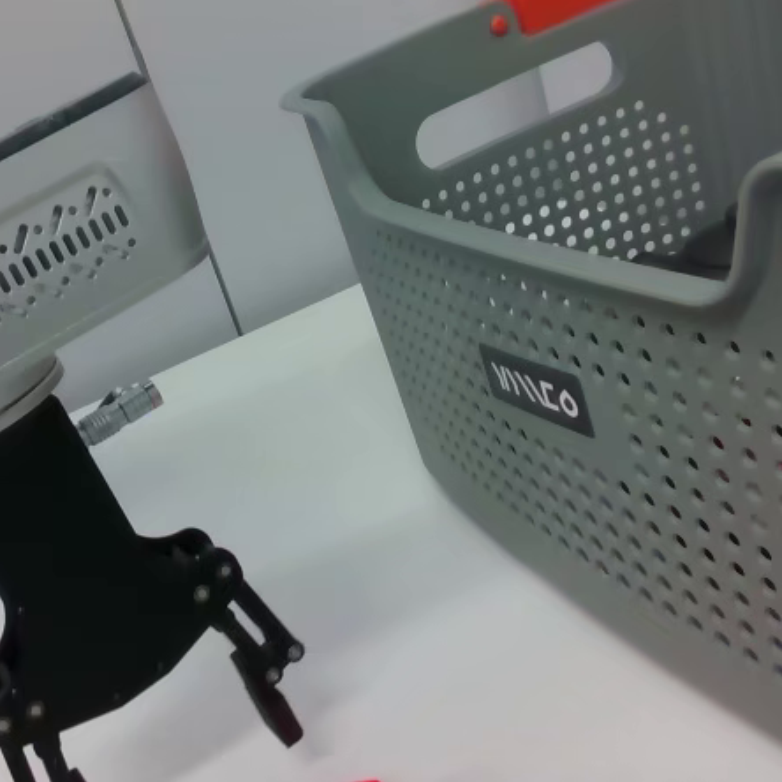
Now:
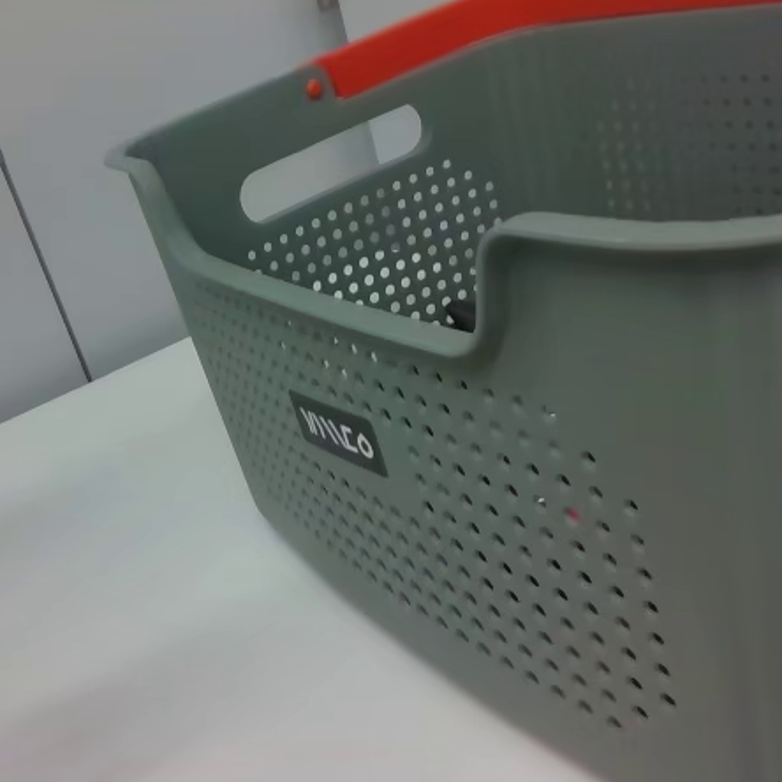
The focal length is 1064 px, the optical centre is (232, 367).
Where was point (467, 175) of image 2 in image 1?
[661, 117]
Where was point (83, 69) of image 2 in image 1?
[243, 15]
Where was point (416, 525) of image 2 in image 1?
[624, 490]
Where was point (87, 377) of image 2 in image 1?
[238, 331]
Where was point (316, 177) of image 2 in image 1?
[479, 124]
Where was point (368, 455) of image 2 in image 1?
[572, 413]
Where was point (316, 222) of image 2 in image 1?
[495, 168]
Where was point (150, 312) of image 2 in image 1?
[303, 265]
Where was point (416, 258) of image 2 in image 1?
[601, 206]
